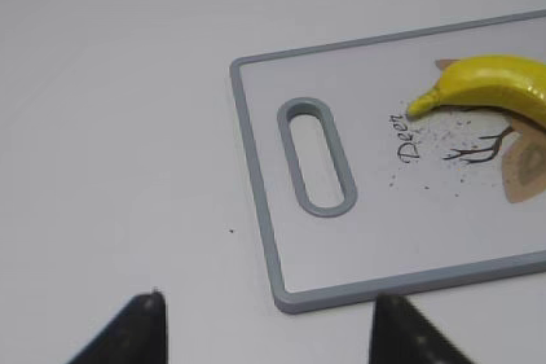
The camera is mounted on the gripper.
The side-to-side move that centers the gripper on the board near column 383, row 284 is 72 mm to the right.
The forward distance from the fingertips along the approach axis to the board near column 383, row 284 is 230 mm.
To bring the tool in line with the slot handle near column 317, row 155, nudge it right.
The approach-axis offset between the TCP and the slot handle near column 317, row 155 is 325 mm.
